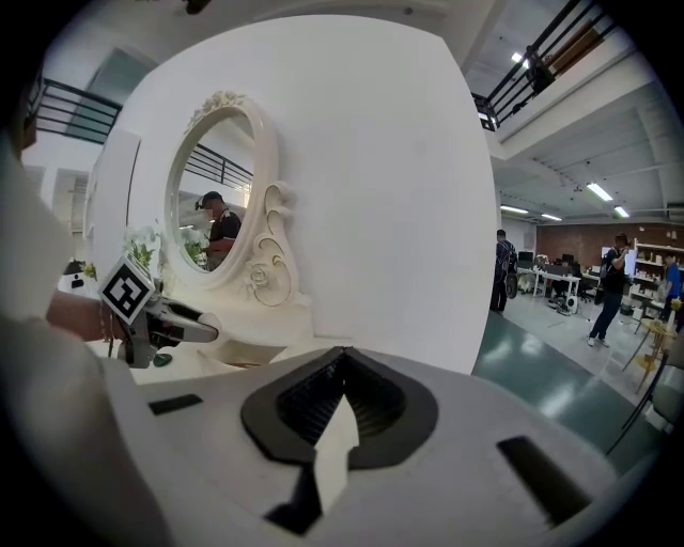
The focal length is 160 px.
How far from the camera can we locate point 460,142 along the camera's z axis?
347mm

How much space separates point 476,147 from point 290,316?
74.0 centimetres

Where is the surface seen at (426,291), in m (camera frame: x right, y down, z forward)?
(0.223, 0.062, 0.407)

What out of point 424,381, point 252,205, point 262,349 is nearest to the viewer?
point 424,381

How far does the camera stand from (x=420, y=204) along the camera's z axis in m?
0.384

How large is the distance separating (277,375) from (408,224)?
0.416m

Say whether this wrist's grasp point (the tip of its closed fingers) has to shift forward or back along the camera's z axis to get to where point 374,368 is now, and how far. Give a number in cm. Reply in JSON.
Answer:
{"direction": "back", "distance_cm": 2.9}

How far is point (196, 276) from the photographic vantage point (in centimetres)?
42.1

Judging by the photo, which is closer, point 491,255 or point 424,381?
point 424,381

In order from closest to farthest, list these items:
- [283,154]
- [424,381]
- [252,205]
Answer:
[424,381], [252,205], [283,154]

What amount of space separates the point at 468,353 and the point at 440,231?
0.408 meters

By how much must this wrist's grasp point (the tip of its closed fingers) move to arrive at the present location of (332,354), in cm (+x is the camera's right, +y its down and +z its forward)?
(-0.1, 0.2, -1.1)

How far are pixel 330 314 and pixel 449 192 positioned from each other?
47.3cm

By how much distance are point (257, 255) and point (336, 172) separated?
0.304 meters

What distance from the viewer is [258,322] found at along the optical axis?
0.347m

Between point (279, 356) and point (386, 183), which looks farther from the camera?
point (386, 183)

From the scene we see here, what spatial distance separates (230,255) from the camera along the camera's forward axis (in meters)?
0.386

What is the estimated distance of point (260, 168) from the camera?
344mm

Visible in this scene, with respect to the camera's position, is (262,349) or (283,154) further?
(283,154)

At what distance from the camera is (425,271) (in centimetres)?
40.2

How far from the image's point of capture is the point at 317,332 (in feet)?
1.465

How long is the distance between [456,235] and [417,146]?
270 mm

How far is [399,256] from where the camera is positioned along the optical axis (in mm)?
405

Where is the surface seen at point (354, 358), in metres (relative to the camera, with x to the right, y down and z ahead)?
(0.006, 0.054, 0.090)

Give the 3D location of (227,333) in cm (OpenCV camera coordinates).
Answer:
(-24.6, 13.7, 28.0)

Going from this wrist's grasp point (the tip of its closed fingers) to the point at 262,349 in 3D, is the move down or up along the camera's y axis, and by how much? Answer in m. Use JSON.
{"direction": "down", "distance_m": 0.119}

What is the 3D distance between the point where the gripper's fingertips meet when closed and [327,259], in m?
0.329
